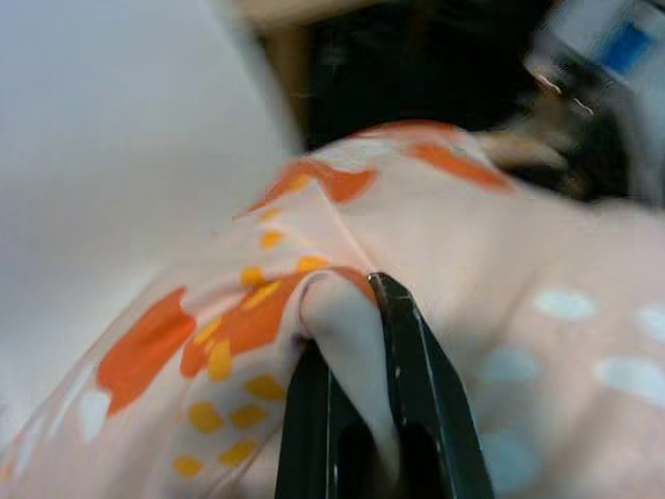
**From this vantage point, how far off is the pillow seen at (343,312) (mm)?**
The depth is 74mm.

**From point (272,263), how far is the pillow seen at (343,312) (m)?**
About 0.049m, straight-line.

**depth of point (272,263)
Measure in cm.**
Approximately 11.9cm.

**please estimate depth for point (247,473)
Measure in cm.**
Depth: 9.1cm.

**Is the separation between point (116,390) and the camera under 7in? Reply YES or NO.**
YES

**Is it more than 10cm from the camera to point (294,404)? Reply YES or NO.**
NO

